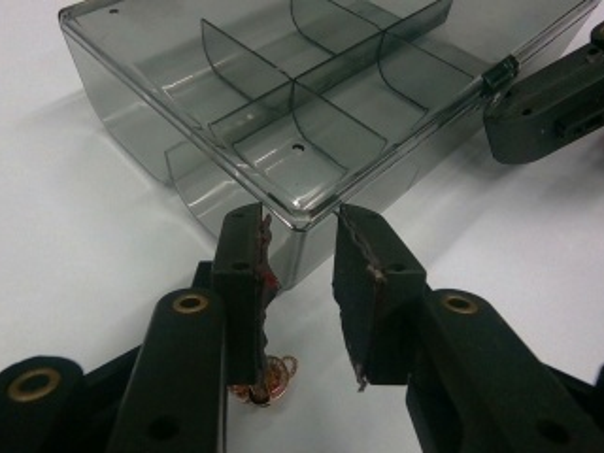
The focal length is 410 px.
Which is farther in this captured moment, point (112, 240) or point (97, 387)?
point (112, 240)

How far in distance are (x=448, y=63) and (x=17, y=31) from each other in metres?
0.232

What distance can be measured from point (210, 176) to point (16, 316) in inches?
3.11

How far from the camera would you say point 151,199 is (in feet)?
0.510

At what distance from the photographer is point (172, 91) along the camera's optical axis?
19.0cm

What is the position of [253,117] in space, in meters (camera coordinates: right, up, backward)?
(-0.019, 0.042, -0.157)

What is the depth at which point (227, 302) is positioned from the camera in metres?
0.074

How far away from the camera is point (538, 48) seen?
161 millimetres

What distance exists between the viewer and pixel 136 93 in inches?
4.79

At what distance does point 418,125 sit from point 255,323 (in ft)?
0.261

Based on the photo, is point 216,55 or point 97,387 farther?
point 216,55

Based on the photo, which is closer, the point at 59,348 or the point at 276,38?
the point at 59,348

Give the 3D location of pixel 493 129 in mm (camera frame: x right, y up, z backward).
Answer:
(68, 35, -153)

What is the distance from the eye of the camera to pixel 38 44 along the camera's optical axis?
204mm

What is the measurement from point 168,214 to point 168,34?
0.083m

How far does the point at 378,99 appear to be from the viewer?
7.86 inches

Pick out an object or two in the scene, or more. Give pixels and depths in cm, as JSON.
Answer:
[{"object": "box", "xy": [287, 104], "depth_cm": 16.8}]

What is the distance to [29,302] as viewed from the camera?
126 mm
